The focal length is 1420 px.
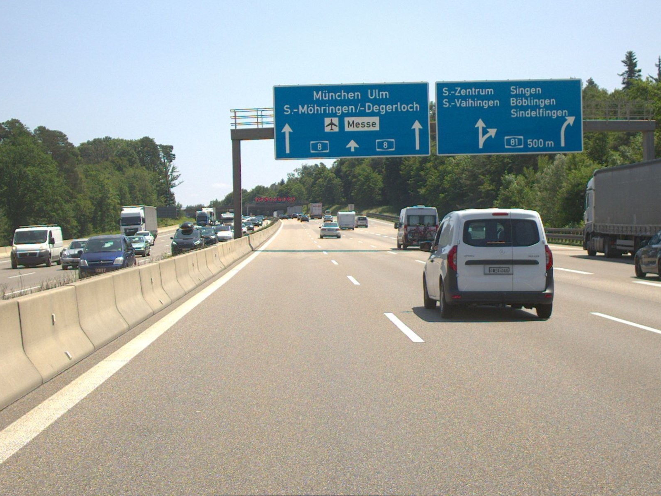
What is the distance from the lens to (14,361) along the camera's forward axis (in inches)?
488

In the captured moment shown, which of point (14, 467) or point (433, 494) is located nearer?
point (433, 494)

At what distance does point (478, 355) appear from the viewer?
54.3 ft

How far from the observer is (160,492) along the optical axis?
26.1 ft

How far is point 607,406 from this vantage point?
470 inches

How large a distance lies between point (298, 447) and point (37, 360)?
4384mm

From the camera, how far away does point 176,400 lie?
12211mm

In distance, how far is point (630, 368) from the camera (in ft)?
49.3

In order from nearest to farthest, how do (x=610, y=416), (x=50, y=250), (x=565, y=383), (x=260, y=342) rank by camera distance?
(x=610, y=416), (x=565, y=383), (x=260, y=342), (x=50, y=250)

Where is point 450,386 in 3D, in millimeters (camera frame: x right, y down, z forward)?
(1135, 1298, 13354)

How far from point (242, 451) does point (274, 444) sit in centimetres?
39

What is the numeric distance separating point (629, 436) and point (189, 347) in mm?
8086

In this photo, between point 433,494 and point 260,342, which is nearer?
point 433,494

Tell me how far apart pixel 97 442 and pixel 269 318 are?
42.5 feet

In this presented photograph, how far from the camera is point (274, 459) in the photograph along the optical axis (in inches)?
364

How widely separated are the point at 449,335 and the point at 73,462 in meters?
10.9

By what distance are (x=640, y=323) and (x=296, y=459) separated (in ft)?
44.4

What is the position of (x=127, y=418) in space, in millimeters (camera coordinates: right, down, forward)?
(-1586, 1321, 11061)

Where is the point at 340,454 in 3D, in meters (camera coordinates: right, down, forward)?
(0.07, 1.37, 9.44)

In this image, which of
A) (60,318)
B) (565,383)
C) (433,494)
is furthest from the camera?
(60,318)

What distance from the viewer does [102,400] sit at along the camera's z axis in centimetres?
1221

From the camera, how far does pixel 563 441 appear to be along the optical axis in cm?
1001

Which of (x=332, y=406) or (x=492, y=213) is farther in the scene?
(x=492, y=213)
